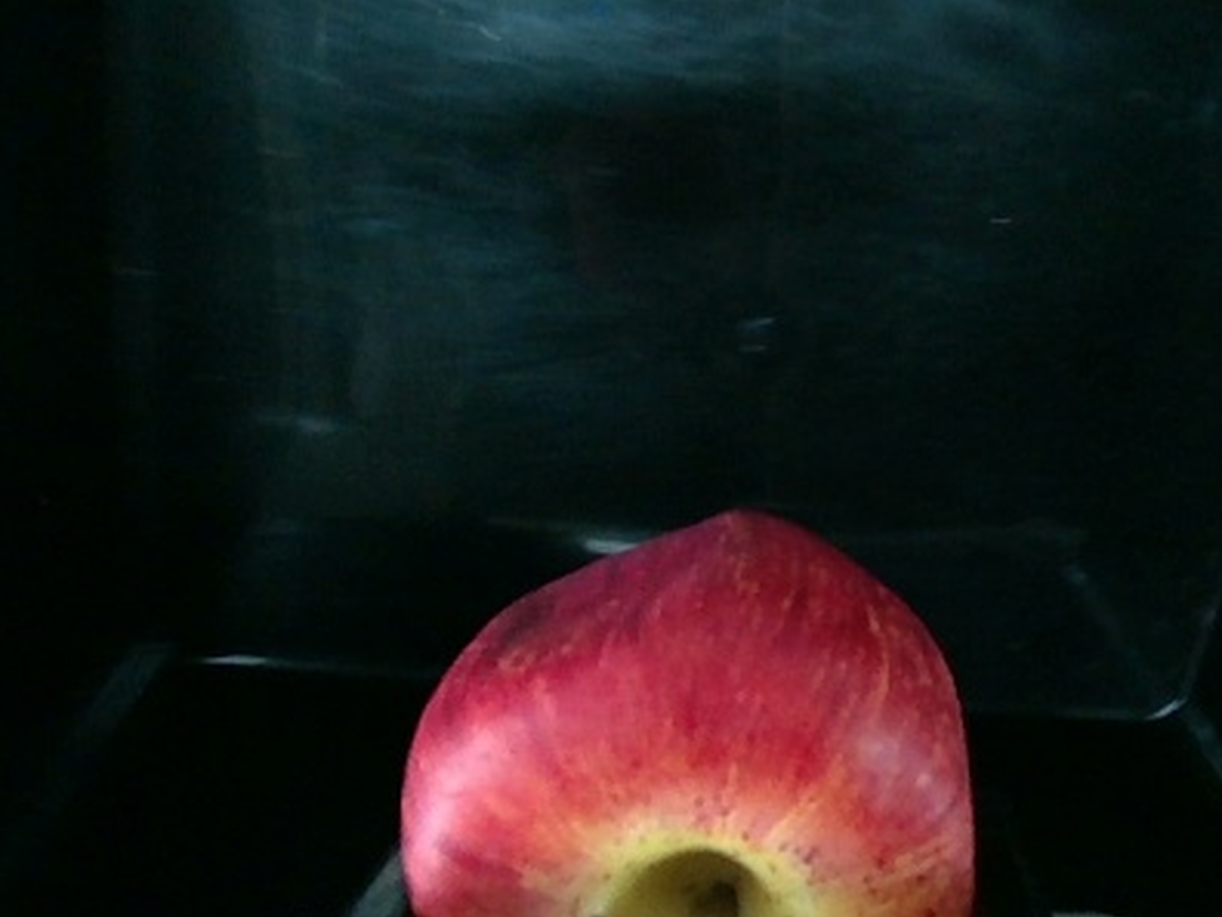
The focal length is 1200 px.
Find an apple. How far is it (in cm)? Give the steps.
Pixel: (692, 862)
Edges: (402, 818), (973, 818)
Size in pixels = 973 − 402 = 571 px
Real size ≈ 6.3 cm
Distance = focal length × real size / size in pixels = 1200 × 6.3 / 571 = 13.2 cm
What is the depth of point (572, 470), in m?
0.316
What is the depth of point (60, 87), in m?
0.242
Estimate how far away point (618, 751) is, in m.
0.124
